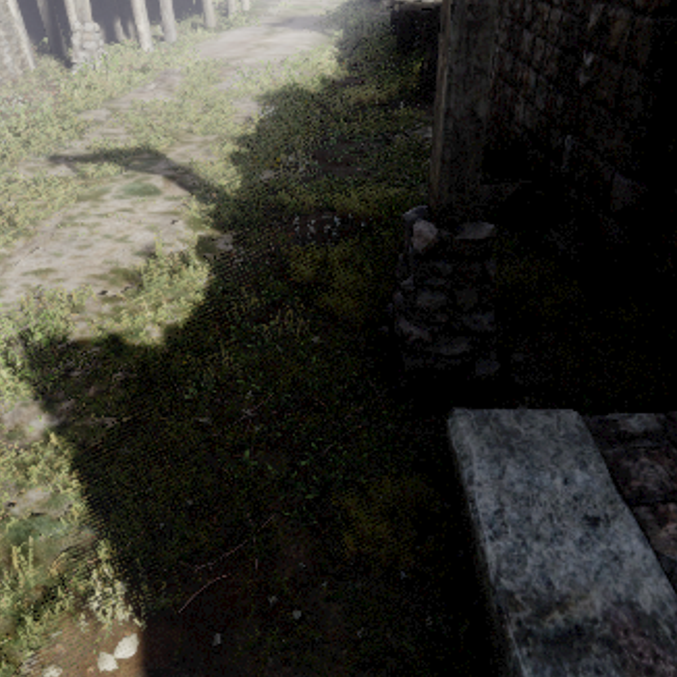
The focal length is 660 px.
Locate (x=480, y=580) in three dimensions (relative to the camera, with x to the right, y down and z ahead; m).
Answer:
(0.61, 1.03, 3.08)

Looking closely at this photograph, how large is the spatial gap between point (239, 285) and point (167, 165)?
371 cm

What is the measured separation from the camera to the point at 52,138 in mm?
9765

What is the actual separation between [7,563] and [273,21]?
26.3 metres

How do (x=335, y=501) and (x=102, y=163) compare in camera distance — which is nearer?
(x=335, y=501)

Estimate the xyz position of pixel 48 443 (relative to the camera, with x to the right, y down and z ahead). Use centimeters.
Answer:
(-182, 62, 419)

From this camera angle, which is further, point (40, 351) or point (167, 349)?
point (167, 349)

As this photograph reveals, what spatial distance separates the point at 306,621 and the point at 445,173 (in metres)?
2.78

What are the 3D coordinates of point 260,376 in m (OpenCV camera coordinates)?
(-0.60, 0.25, 5.10)

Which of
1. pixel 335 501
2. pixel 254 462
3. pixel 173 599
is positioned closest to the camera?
pixel 173 599

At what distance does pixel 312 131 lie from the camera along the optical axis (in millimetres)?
11159

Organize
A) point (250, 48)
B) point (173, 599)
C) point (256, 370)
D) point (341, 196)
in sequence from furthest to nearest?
1. point (250, 48)
2. point (341, 196)
3. point (256, 370)
4. point (173, 599)

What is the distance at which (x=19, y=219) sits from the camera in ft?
23.2

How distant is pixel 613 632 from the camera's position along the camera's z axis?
2.71 metres

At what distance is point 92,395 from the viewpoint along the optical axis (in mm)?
4715

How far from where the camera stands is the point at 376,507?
3.86 metres

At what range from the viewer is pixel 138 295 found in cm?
589

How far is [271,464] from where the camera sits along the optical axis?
4.40m

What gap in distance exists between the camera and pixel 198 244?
6872mm

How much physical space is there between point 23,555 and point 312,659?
1.62 meters

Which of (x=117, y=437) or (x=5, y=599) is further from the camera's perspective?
(x=117, y=437)

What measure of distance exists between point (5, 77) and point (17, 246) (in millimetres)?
10902

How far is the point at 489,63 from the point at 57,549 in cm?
376
